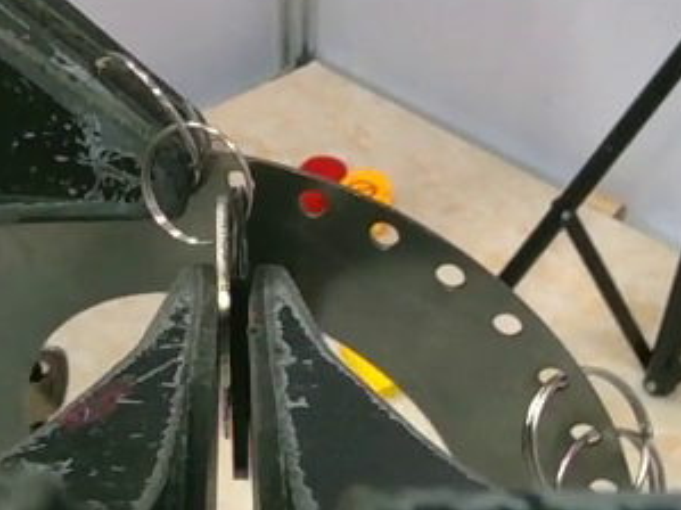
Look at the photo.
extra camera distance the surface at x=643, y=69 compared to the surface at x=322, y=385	68.5 centimetres
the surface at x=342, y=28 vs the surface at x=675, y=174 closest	the surface at x=675, y=174
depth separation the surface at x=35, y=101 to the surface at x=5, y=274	3.8 centimetres
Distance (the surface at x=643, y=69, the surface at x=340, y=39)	33.7 centimetres
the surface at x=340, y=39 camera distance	100.9 centimetres
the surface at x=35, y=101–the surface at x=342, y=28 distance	89.0 centimetres
